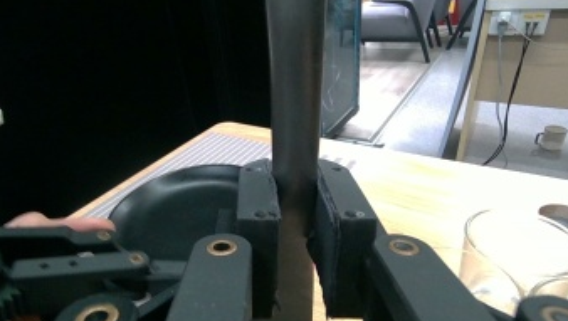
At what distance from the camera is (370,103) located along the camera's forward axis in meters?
2.500

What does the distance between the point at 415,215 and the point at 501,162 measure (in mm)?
1545

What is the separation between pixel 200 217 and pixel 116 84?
952mm

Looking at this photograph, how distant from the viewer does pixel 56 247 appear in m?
0.147

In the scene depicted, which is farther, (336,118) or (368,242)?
(336,118)

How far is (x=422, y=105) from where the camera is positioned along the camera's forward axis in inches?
95.19

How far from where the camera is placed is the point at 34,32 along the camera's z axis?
954 millimetres

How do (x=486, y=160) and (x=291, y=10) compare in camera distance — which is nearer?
(x=291, y=10)

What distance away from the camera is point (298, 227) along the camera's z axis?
9.4 centimetres

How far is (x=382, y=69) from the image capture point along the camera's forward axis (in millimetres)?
3121

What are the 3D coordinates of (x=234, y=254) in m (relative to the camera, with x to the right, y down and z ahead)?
(-0.010, 0.018, 0.069)

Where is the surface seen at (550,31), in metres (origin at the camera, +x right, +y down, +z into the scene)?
(0.920, -0.448, 1.329)

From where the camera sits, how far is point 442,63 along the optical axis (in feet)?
10.389

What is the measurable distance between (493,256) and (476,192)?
18.2cm

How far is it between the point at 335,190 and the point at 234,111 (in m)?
1.621

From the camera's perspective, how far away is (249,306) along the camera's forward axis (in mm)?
61

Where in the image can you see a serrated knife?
(294,91)

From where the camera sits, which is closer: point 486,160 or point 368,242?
point 368,242
